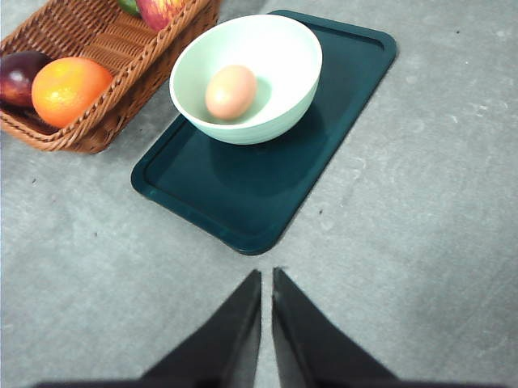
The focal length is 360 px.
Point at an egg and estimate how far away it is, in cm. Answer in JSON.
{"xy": [232, 86], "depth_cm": 32.7}
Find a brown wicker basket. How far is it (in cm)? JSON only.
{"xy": [91, 28], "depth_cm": 47.3}
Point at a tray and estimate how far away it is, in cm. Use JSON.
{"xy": [241, 193], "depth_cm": 32.1}
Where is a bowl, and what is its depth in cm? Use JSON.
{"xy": [273, 44], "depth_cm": 34.9}
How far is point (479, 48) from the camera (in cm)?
35.4
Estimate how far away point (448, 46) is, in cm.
36.2
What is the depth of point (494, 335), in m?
0.24
